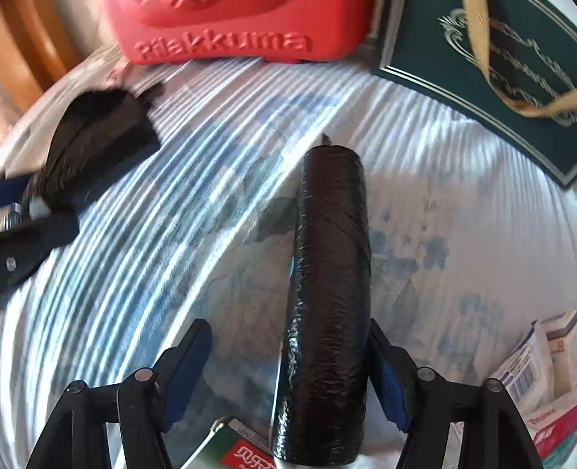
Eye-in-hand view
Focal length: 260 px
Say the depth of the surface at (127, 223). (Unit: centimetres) 17 centimetres.
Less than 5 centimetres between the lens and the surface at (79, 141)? No.
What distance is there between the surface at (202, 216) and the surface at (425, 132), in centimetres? They're about 21 centimetres apart.
